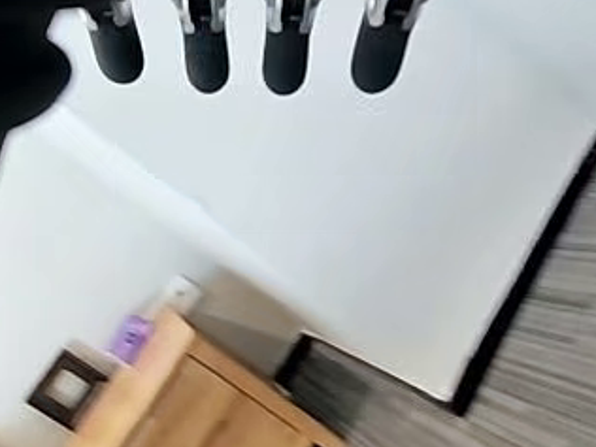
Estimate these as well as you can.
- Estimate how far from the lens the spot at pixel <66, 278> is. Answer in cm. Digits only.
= 138.7
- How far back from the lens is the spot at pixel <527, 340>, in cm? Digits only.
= 112.6
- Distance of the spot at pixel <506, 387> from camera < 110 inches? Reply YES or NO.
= YES
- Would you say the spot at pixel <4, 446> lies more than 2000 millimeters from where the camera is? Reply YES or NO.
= NO
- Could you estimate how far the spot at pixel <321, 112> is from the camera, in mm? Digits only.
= 994
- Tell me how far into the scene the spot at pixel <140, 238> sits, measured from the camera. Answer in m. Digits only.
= 1.453
